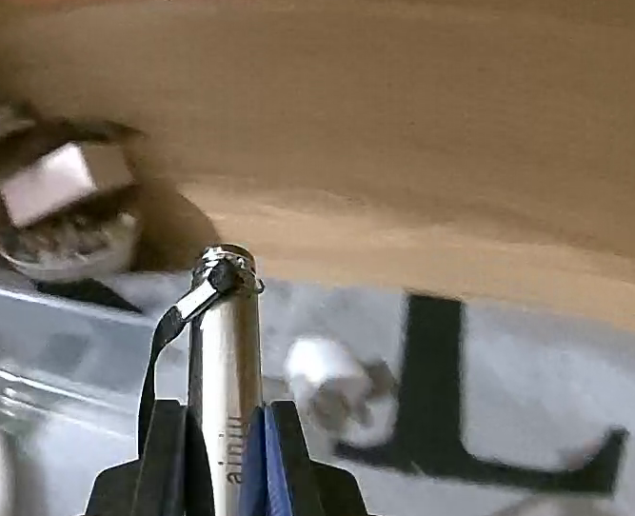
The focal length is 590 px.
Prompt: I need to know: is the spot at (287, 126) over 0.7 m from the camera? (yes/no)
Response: No.

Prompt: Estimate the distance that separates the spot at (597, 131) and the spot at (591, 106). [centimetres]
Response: Close to 1.9 cm.

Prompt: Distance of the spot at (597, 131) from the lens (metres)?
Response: 0.367 m.

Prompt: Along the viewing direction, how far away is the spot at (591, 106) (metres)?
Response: Maybe 0.359 m.

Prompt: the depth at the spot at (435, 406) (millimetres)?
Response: It's 329 mm away.

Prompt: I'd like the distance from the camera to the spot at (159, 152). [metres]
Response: 0.428 m from the camera.

